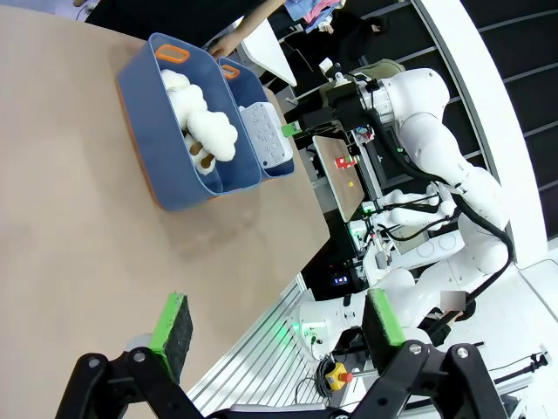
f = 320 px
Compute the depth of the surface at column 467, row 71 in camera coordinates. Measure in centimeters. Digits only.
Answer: 348.7
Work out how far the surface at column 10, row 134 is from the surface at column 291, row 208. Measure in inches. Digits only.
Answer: 29.0
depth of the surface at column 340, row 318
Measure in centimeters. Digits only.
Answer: 96.7
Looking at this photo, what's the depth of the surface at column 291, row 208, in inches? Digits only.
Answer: 35.7
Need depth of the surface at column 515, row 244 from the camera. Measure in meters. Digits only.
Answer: 3.616
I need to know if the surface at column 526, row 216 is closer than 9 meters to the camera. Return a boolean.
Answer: true
